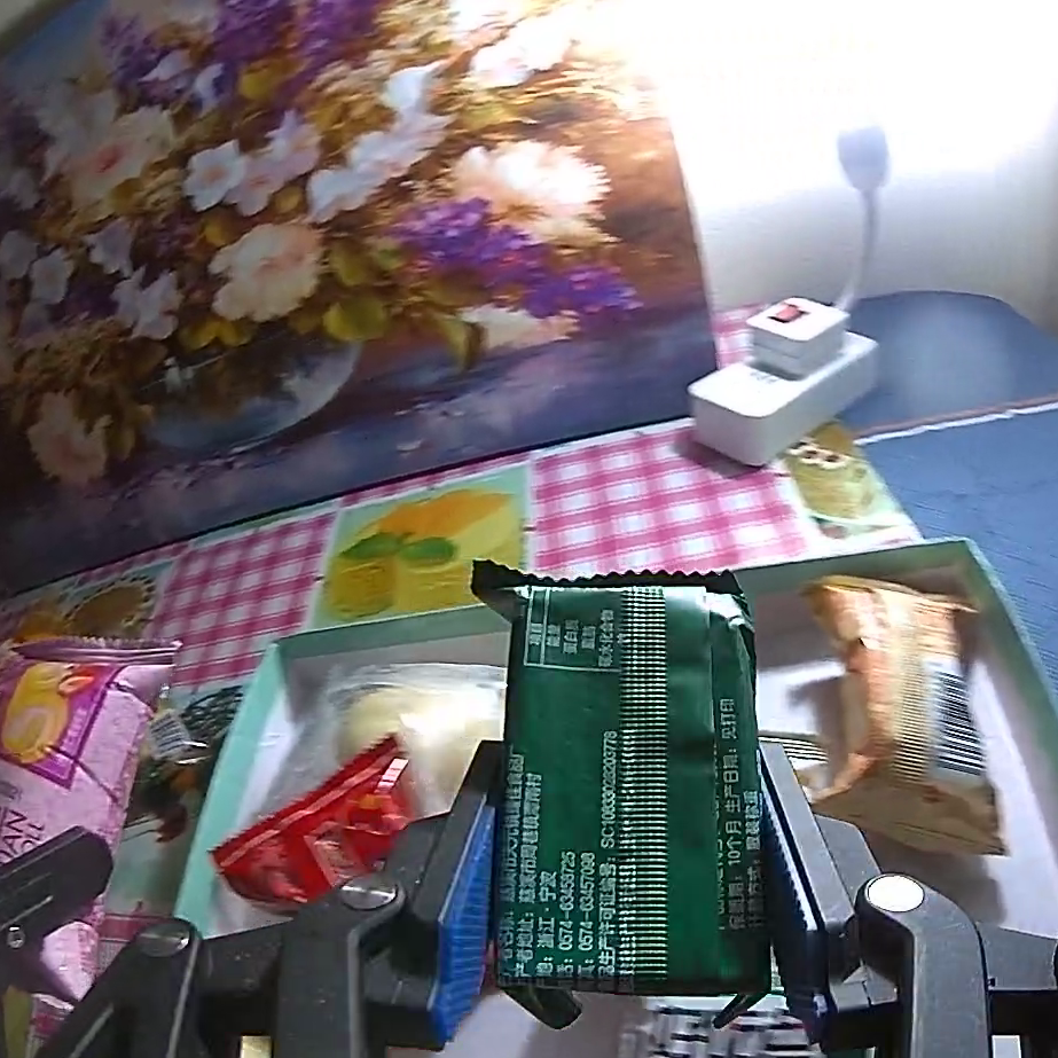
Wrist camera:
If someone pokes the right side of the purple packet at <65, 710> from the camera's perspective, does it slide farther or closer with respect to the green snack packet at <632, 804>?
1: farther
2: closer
1
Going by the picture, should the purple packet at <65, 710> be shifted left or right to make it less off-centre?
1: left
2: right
2
